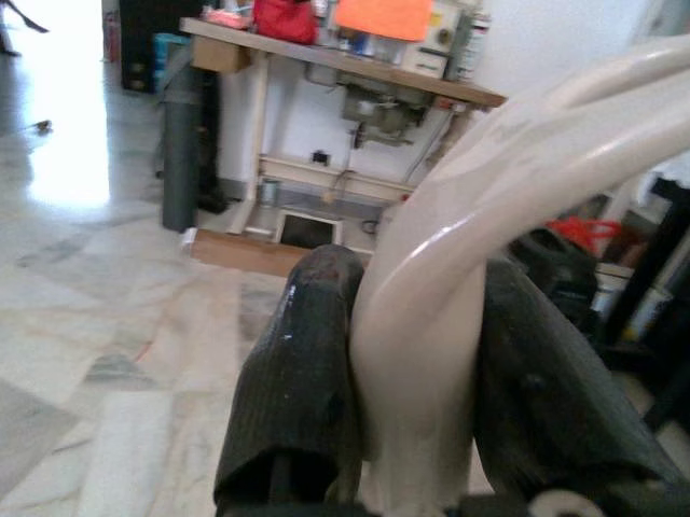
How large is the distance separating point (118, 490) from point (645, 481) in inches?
36.18

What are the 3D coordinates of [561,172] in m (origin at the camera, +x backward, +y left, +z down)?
(-0.067, -0.034, -0.012)

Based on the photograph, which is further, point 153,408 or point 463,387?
point 153,408

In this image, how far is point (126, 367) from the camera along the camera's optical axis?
0.98 m

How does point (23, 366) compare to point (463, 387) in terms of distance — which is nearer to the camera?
point (463, 387)

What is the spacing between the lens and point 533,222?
6.4cm

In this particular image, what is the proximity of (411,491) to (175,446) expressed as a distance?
3.011 feet

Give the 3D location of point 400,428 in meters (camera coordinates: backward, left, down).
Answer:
(-0.067, -0.009, 0.027)

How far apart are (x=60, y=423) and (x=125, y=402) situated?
0.376 ft

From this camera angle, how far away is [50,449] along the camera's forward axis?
804 millimetres

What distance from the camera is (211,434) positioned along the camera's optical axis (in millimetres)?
893

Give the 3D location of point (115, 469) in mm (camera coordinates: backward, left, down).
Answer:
(-799, 418, 398)

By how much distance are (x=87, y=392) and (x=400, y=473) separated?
1.03 meters

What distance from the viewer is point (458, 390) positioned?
2.53 inches

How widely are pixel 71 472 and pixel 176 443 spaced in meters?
0.18

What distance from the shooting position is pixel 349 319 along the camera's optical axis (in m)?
0.07

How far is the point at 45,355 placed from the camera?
3.160ft

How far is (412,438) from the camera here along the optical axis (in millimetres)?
68

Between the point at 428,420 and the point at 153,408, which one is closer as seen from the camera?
the point at 428,420

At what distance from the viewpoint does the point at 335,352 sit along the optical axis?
0.06 metres
